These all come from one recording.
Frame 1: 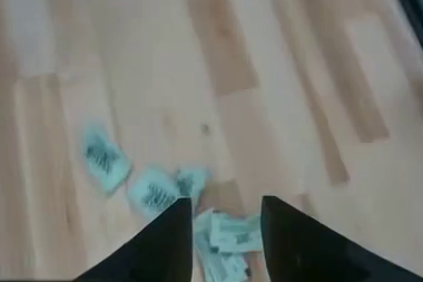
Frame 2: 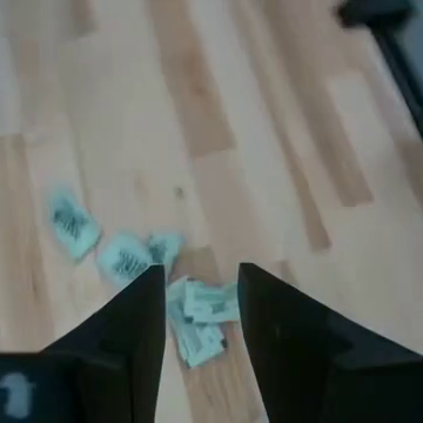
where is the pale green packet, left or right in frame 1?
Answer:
Left.
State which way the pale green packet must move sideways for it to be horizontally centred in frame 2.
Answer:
Right.
